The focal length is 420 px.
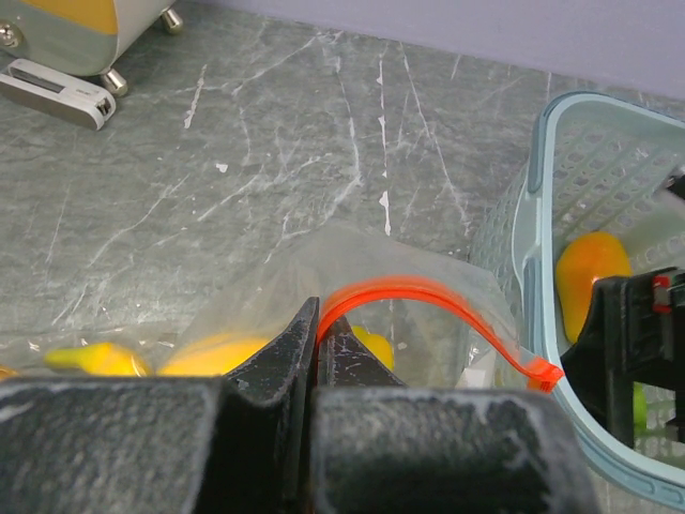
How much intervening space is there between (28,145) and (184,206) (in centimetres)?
16.5

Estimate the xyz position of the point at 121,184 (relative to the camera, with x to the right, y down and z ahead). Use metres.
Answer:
(-0.215, -0.073, 0.407)

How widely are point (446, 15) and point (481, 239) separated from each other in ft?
1.138

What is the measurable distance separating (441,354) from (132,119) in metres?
0.402

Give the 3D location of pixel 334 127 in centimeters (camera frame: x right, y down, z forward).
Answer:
(-0.8, -15.7, 49.8)

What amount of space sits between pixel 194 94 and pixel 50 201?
193 mm

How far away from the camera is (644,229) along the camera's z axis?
1.305 ft

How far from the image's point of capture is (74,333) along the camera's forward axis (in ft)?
1.108

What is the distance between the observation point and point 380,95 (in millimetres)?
539

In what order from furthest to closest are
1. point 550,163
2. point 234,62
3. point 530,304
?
point 234,62, point 550,163, point 530,304

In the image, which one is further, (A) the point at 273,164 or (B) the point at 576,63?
(B) the point at 576,63

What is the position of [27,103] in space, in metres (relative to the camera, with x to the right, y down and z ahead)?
(-0.319, -0.159, 0.421)

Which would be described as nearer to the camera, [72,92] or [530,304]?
[530,304]

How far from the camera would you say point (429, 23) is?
1.904 feet

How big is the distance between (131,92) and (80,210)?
6.22 inches

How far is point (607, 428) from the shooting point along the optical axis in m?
0.228

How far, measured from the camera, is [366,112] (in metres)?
0.520

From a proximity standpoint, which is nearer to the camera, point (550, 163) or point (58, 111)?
point (550, 163)

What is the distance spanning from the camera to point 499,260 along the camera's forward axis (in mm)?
338

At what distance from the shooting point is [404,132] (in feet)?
1.698

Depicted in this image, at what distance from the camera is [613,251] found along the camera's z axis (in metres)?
0.411

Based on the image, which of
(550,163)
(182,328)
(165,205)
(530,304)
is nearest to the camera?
(530,304)

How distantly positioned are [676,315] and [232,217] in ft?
1.159
